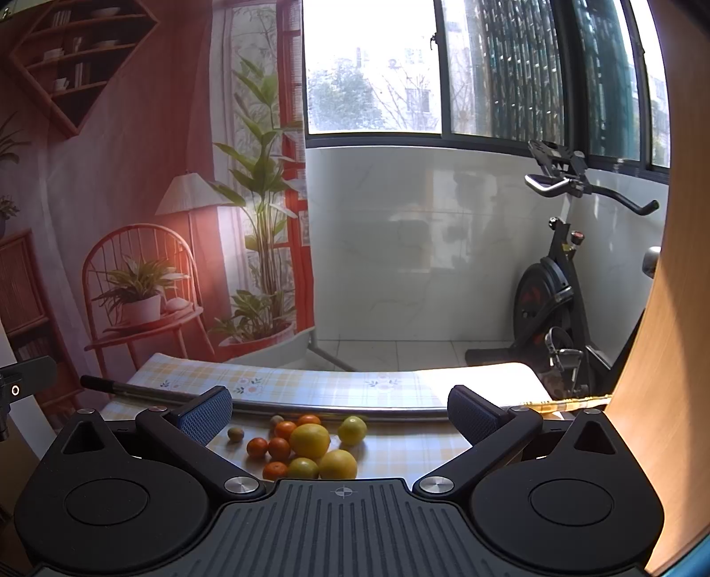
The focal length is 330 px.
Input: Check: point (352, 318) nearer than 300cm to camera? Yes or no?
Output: yes
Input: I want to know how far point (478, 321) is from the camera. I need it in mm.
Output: Approximately 1648mm.
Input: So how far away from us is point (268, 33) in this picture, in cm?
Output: Roughly 89.9cm from the viewpoint.
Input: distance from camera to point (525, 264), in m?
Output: Roughly 1.477m.
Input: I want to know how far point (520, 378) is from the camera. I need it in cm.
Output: 63.7cm or so.
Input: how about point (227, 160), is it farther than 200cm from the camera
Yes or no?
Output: no
